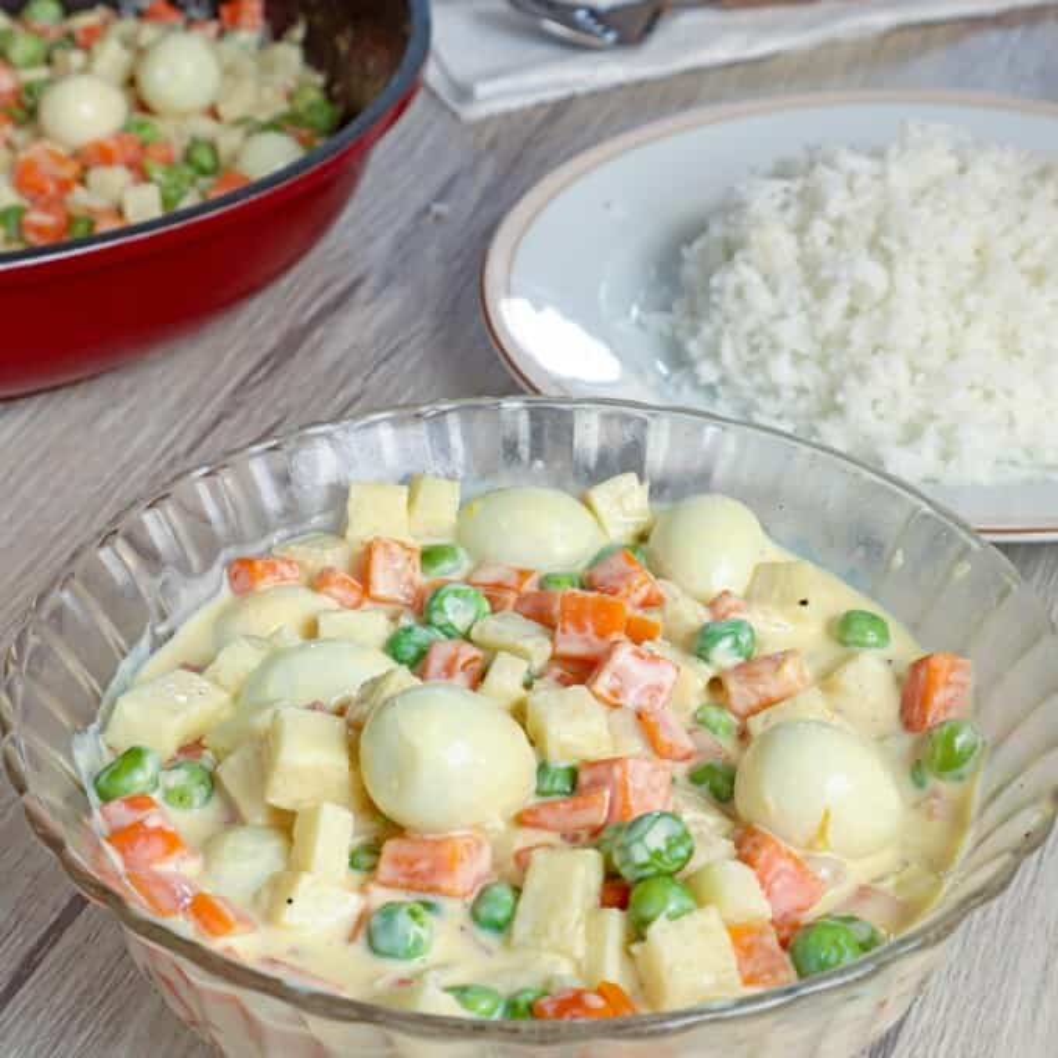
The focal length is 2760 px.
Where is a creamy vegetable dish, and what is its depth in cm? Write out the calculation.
Location: (539, 761)
Edges: (78, 755), (980, 755)
Size in the image = 980 - 78 = 902 px
True size ≈ 13.8 cm
Distance from the camera = focal length · true size / size in the image = 2760 · 13.8 / 902 = 42.2 cm
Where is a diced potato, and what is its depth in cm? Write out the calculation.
Location: (167, 713)
Edges: (103, 733), (227, 693)
Size in the image = √((227 - 103)² + (733 - 693)²) = 130 px
True size ≈ 2.1 cm
Distance from the camera = focal length · true size / size in the image = 2760 · 2.1 / 130 = 44.6 cm
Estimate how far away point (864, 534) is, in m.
0.477
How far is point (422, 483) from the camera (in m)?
0.487
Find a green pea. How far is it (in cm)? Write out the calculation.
Location: (652, 847)
Edges: (613, 864), (690, 831)
Size in the image = √((690 - 613)² + (864 - 831)²) = 84 px
True size ≈ 1.2 cm
Distance from the camera = focal length · true size / size in the image = 2760 · 1.2 / 84 = 39.4 cm
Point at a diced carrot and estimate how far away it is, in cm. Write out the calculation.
Location: (780, 876)
Edges: (747, 826), (803, 915)
Size in the image = √((803 - 747)² + (915 - 826)²) = 105 px
True size ≈ 1.5 cm
Distance from the camera = focal length · true size / size in the image = 2760 · 1.5 / 105 = 39.4 cm
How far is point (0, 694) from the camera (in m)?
0.418
